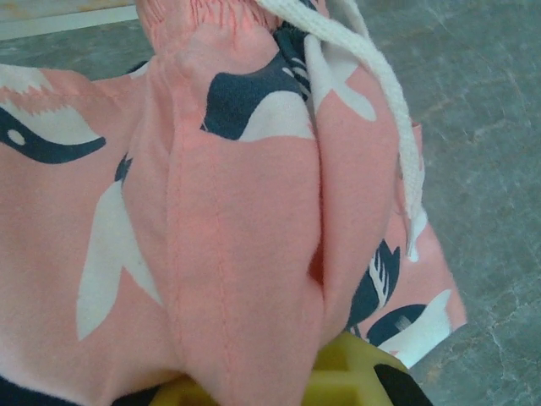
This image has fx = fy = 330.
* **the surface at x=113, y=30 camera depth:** 27.6 cm.
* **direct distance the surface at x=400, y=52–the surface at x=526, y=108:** 12.5 cm.
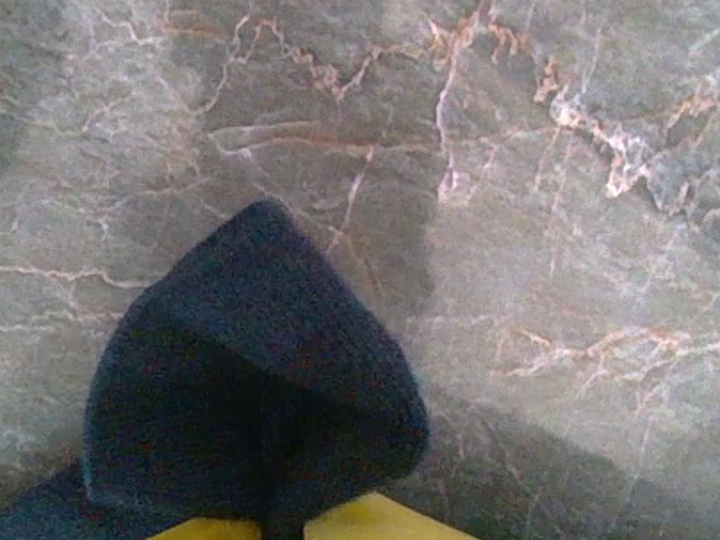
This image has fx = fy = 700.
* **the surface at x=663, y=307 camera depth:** 11.6 cm.
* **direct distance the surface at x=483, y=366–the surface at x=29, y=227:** 7.4 cm.
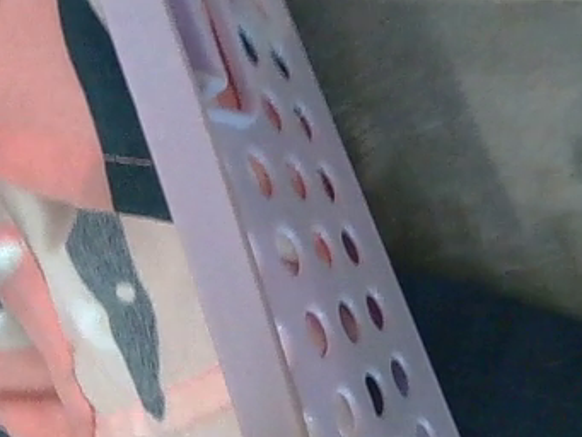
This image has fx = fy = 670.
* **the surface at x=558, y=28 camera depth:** 16.0 cm.
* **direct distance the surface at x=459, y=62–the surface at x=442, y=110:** 1.3 cm.
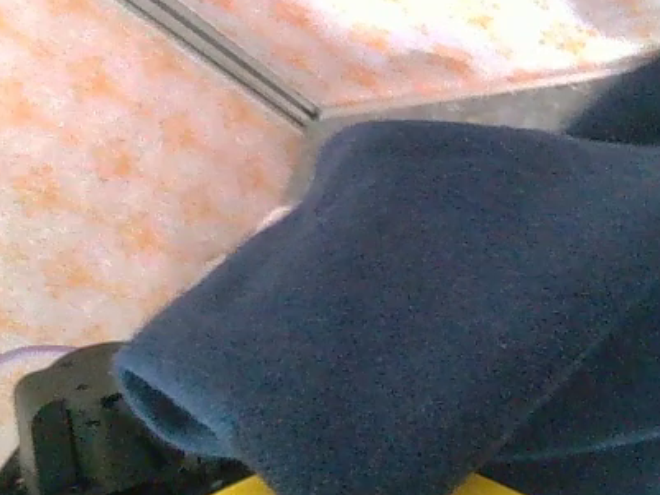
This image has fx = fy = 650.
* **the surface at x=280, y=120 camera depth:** 94.3 cm.
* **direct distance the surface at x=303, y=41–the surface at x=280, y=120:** 17.5 cm.
